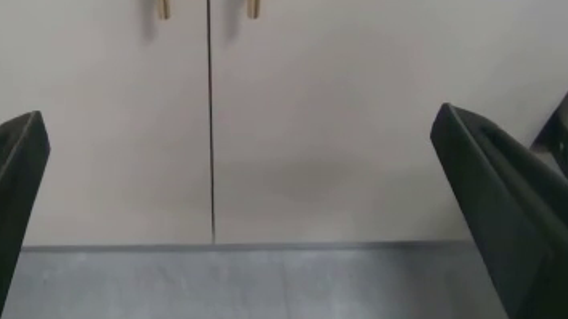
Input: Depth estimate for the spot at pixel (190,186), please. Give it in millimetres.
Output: about 670 millimeters
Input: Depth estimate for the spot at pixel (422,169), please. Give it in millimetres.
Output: about 708 millimeters
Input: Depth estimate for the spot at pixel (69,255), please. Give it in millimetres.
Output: about 836 millimeters
